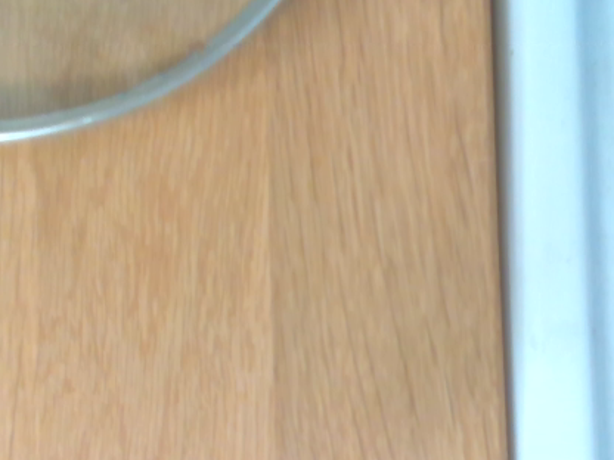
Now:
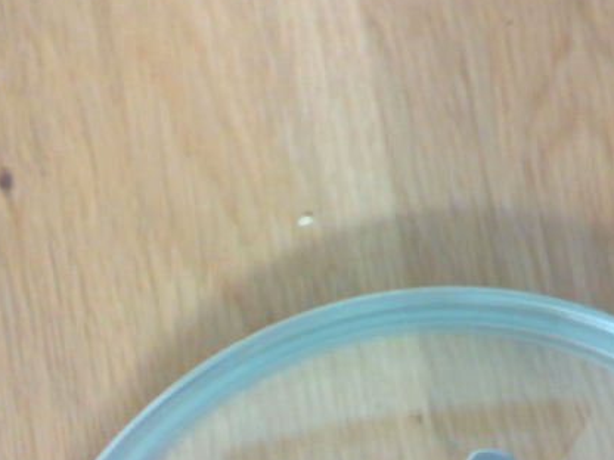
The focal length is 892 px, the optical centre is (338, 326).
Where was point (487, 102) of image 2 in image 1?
out of view
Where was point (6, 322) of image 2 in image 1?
out of view
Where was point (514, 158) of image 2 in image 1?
out of view
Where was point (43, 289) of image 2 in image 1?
out of view
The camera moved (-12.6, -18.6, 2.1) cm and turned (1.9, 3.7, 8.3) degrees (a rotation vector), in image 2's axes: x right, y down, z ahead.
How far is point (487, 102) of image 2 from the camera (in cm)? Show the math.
In image 1: out of view, so can't triangulate
Depth ≈ 17.7 cm
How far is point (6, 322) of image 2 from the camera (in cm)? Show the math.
In image 1: out of view, so can't triangulate
Depth ≈ 17.0 cm
